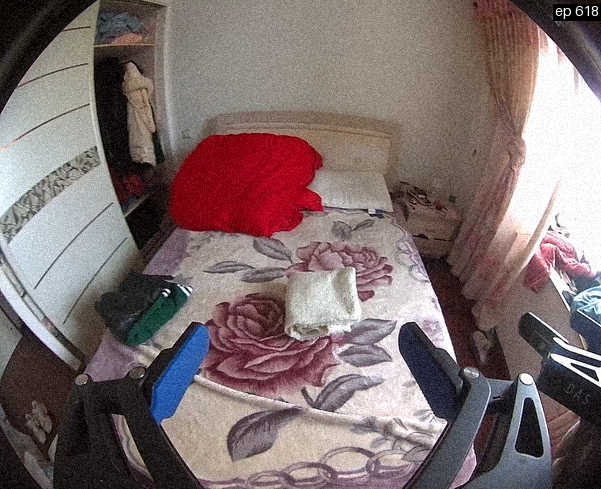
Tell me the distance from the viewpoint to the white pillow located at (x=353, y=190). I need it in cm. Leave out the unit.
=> 139.1
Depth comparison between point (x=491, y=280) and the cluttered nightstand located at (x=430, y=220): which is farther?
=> cluttered nightstand located at (x=430, y=220)
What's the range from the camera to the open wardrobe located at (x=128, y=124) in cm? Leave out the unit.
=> 113.1
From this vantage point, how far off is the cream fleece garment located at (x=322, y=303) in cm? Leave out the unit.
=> 66.6
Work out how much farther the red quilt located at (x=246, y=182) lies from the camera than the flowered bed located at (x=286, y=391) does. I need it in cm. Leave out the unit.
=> 58.8
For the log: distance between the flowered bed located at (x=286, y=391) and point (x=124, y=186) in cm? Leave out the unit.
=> 176.8
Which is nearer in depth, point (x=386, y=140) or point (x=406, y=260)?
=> point (x=406, y=260)
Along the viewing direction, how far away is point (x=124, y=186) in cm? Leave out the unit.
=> 134.0
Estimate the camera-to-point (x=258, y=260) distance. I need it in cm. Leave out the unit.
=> 102.3
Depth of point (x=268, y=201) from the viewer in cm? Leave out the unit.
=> 114.8
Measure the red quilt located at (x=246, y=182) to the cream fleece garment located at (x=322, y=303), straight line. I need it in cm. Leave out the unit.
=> 79.4
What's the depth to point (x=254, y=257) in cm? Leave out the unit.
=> 103.7
